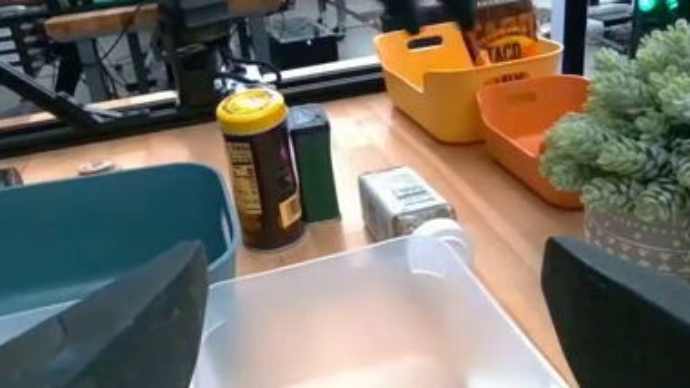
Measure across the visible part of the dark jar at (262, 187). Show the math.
Real size ≈ 12.2 cm
Edge pixels: (248, 87), (272, 249)
Size in pixels = sqrt((272 - 248)^2 + (249 - 87)^2) = 164 px
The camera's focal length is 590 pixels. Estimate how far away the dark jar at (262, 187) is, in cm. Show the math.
Distance = focal length * real size / size in pixels = 590 * 12.2 / 164 = 43.9 cm
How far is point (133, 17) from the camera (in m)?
1.469
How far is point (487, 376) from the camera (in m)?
0.277
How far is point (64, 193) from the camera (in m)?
0.394
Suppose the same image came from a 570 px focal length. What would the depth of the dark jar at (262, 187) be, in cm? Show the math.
Distance = focal length * real size / size in pixels = 570 * 12.2 / 164 = 42.4 cm
